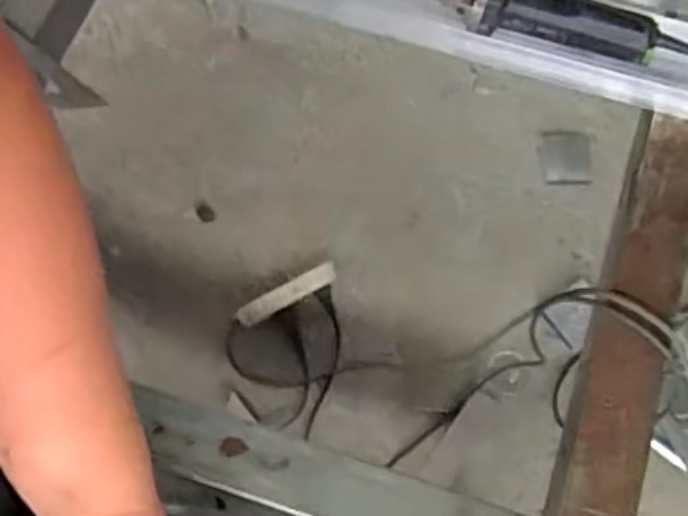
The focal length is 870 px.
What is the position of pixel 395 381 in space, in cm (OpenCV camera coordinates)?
(8.1, 19.2, 135.5)

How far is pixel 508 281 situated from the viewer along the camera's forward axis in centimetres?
143.9

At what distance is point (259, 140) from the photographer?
1.529 m

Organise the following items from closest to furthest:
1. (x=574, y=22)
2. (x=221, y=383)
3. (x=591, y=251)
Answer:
(x=574, y=22) → (x=221, y=383) → (x=591, y=251)

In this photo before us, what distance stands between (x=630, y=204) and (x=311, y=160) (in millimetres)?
642

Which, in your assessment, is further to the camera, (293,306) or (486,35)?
(293,306)

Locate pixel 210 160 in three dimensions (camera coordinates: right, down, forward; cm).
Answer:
(-22.6, -16.6, 150.2)

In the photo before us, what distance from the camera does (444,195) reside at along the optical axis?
1.501 meters

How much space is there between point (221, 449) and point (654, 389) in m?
0.474

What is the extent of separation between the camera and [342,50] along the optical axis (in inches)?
61.07

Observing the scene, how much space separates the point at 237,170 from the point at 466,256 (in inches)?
16.36

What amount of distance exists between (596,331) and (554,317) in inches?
16.41

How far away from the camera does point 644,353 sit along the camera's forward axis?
3.087 ft

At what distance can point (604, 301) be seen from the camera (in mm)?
967

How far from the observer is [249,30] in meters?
1.539

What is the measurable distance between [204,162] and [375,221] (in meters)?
0.309

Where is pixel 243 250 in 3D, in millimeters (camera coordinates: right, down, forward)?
(-164, -13, 1443)

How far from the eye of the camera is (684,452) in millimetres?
1327

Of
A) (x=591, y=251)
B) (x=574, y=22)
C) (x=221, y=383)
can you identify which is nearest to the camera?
(x=574, y=22)

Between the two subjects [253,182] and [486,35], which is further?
[253,182]

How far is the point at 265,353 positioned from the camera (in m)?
1.358

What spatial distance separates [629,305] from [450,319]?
0.466 metres
